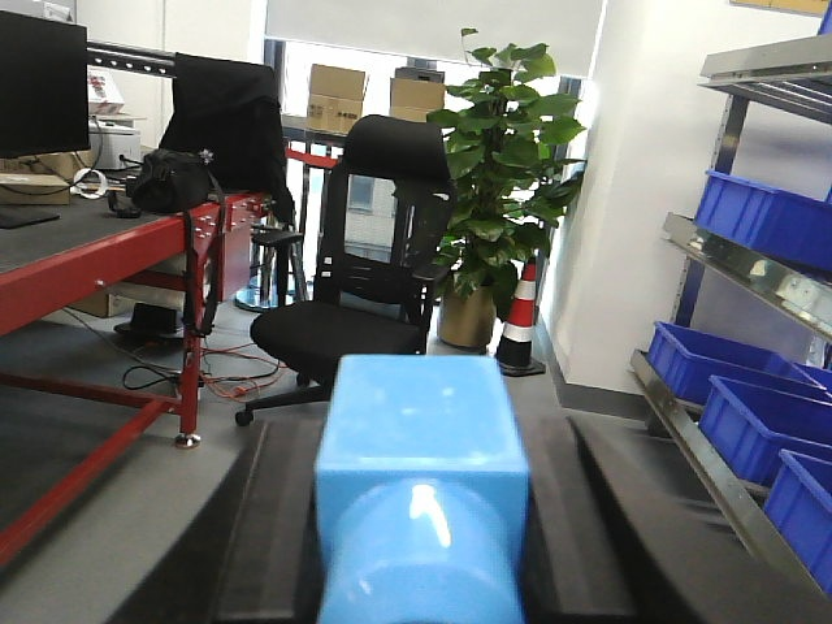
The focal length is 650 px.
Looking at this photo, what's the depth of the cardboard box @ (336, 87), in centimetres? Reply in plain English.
Seen from the camera, the cardboard box @ (336, 87) lies at a depth of 283.4 cm.
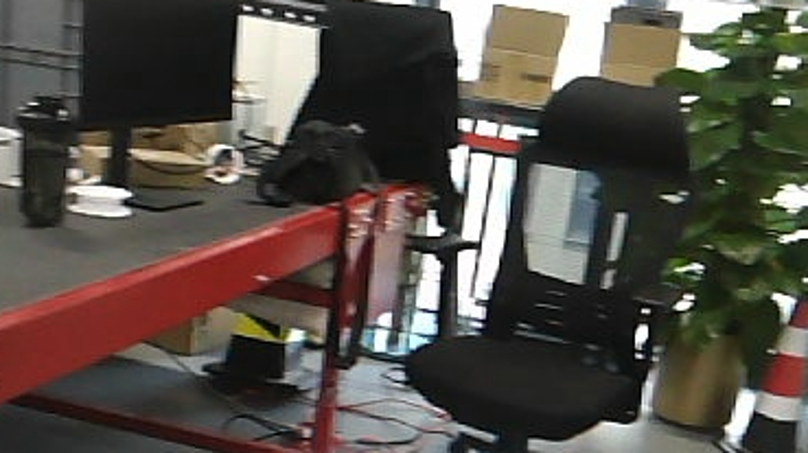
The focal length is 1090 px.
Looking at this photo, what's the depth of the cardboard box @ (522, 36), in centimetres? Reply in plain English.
Seen from the camera, the cardboard box @ (522, 36) lies at a depth of 322.4 cm.
